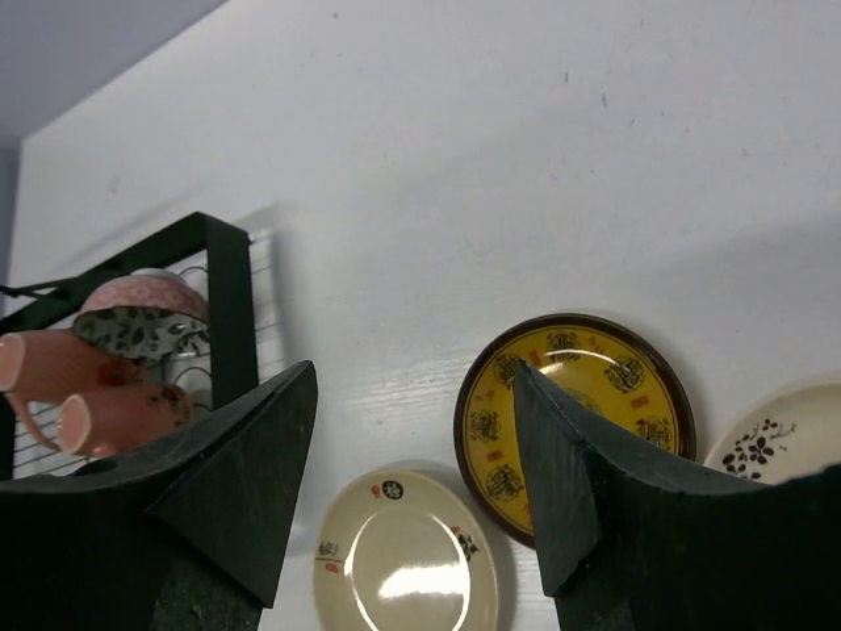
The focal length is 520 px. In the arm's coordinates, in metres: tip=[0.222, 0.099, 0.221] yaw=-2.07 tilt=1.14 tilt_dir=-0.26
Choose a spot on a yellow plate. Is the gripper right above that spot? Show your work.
Yellow plate: pixel (591, 381)
Going straight down, the gripper lands at: (579, 400)
Error right in the picture: about 0.010 m
Error up in the picture: about 0.011 m
Picture right, in the arm's axes = (cos(yaw), sin(yaw)) = (cos(-2.07), sin(-2.07)) = (-0.479, -0.878)
Picture up, in the arm's axes = (-sin(yaw), cos(yaw)) = (0.878, -0.479)
Move = error right * picture right + error up * picture up = 0.010 * (-0.479, -0.878) + 0.011 * (0.878, -0.479) = (0.005, -0.014) m
Target = tip + move = (0.222, 0.099) + (0.005, -0.014) = (0.227, 0.085) m
Length of the move = sqrt(0.005^2 + (-0.014)^2) = 0.015 m
Lined up (within 0.02 m)? 0.015 < 0.02, so yes
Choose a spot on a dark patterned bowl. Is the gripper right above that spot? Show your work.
Dark patterned bowl: pixel (139, 320)
Going straight down, the gripper lands at: (579, 400)
Error right in the picture: about -0.394 m
Error up in the picture: about 0.080 m
Picture right, in the arm's axes = (cos(yaw), sin(yaw)) = (cos(-2.07), sin(-2.07)) = (-0.479, -0.878)
Picture up, in the arm's axes = (-sin(yaw), cos(yaw)) = (0.878, -0.479)
Move = error right * picture right + error up * picture up = -0.394 * (-0.479, -0.878) + 0.080 * (0.878, -0.479) = (0.259, 0.308) m
Target = tip + move = (0.222, 0.099) + (0.259, 0.308) = (0.481, 0.407) m
Length of the move = sqrt(0.259^2 + 0.308^2) = 0.402 m
Lined up (within 0.02 m)? 0.402 >= 0.02, so no
